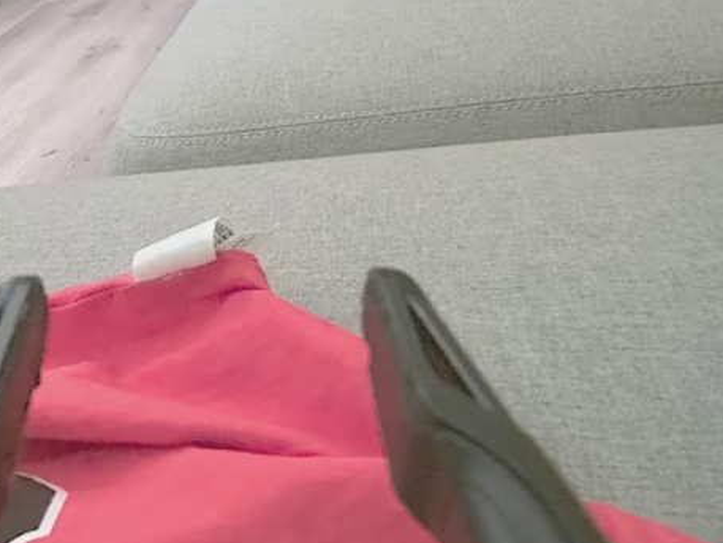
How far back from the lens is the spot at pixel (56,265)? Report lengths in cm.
About 32.8 centimeters from the camera.
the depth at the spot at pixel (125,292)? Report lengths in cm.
Approximately 23.0 centimeters.
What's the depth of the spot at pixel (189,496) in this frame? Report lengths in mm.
Estimated at 175 millimeters.
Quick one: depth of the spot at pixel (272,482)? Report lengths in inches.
The spot at pixel (272,482) sits about 6.9 inches away.
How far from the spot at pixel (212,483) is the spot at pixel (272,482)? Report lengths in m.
About 0.014 meters, straight-line.
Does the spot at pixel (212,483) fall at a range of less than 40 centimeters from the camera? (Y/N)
Y
